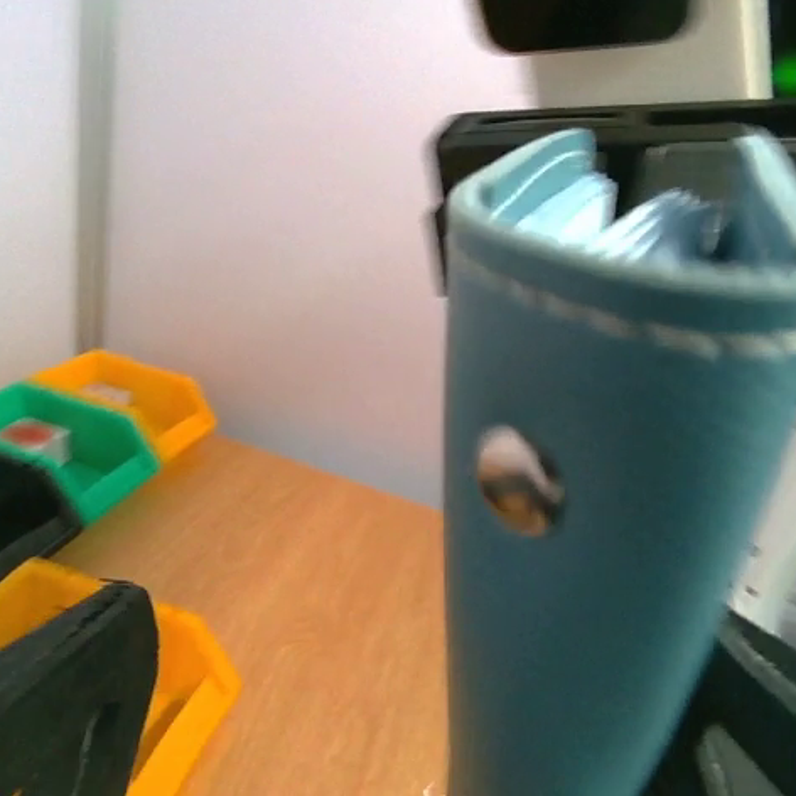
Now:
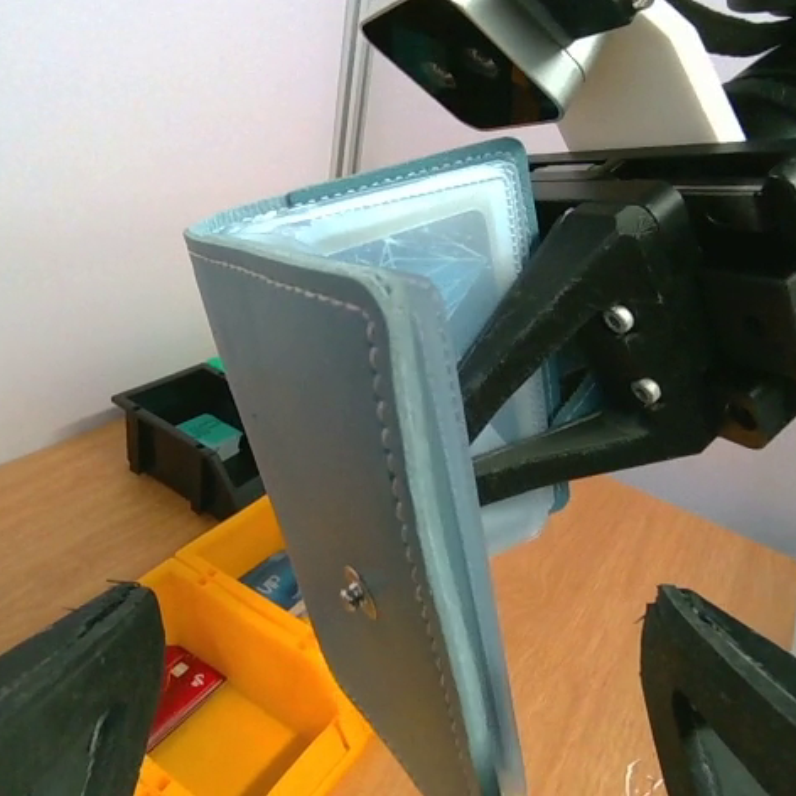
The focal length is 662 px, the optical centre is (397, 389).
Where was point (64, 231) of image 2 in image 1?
out of view
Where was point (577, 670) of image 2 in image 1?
[372, 701]
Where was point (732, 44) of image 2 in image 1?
moved
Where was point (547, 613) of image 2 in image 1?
[339, 647]
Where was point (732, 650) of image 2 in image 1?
on the gripper
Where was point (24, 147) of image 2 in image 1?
out of view
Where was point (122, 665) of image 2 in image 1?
on the gripper
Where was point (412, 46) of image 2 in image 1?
moved
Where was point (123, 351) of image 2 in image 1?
out of view
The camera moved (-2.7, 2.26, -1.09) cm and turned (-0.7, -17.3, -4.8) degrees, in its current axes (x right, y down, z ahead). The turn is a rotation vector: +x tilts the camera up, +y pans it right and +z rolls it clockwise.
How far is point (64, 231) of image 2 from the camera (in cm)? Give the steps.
Match in image 1: out of view, so can't triangulate
Depth: about 62.4 cm
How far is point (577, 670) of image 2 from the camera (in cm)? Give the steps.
Match in image 1: (372, 701)
Lens distortion: small
Corrected for the turn = (372, 701) rotated by (0.7, 17.3, 4.8) degrees = (548, 705)
Disparity in y = 705 - 670 = 35 px
Pixels from centre = 705 - 389 = 316 px
Depth = (focal length * move down - pixels from centre * move ahead) / disparity = (662 * 2.26 - 316 * (-1.09)) / 35 = (1496.12 - (-344.44)) / 35 = 1840.56 / 35 = 52.6 cm
